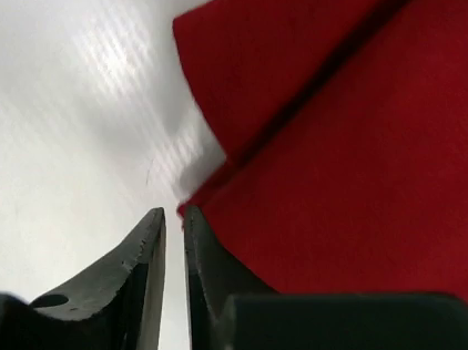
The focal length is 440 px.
Query: What is the forward (approach-axis) distance from the jaw tips to the red cloth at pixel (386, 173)?
Result: Roughly 0.9 centimeters ahead of the tips.
Query: From the wrist camera, does the red cloth show up left or right of the gripper?
Result: right
